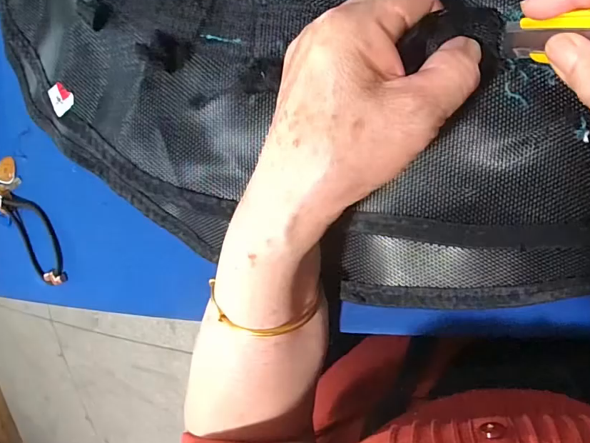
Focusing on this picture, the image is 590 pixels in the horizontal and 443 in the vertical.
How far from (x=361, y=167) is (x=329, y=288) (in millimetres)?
120

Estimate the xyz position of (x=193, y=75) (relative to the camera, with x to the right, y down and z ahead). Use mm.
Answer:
(-66, -88, 253)

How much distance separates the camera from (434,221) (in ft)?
0.755

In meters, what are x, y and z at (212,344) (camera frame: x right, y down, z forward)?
(-0.053, 0.072, 0.257)

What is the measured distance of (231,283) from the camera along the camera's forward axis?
0.222m

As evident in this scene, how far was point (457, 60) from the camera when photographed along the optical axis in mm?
173

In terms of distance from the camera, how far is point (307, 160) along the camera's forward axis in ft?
0.574

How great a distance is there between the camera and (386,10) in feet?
0.548

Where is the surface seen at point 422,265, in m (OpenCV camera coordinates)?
(0.073, 0.025, 0.243)

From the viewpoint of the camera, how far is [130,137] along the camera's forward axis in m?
0.275

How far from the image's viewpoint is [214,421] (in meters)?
0.273

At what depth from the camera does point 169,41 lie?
0.254m

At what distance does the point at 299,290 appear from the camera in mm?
238
